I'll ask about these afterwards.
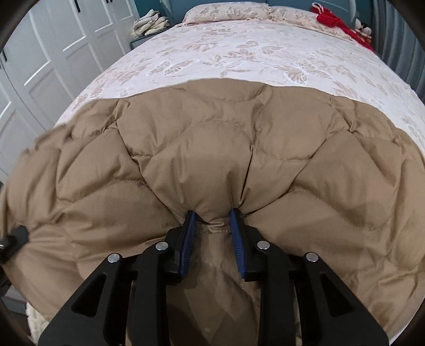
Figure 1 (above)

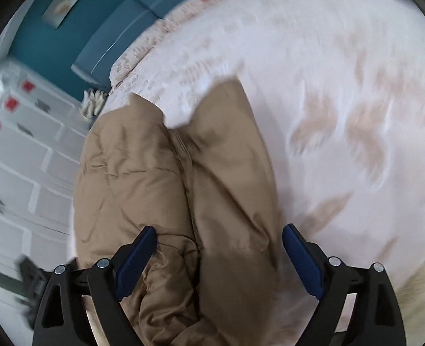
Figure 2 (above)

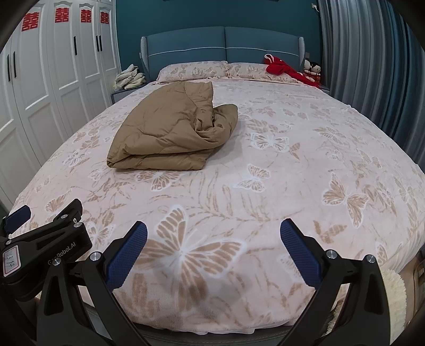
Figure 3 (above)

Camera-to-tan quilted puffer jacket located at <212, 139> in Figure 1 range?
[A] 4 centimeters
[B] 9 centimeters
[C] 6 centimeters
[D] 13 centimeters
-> [D] 13 centimeters
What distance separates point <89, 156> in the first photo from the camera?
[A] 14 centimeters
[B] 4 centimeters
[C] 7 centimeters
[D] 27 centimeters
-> [A] 14 centimeters
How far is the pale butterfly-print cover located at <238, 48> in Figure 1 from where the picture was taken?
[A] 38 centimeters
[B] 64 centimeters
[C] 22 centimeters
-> [A] 38 centimeters
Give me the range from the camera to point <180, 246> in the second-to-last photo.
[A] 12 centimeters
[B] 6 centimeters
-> [A] 12 centimeters
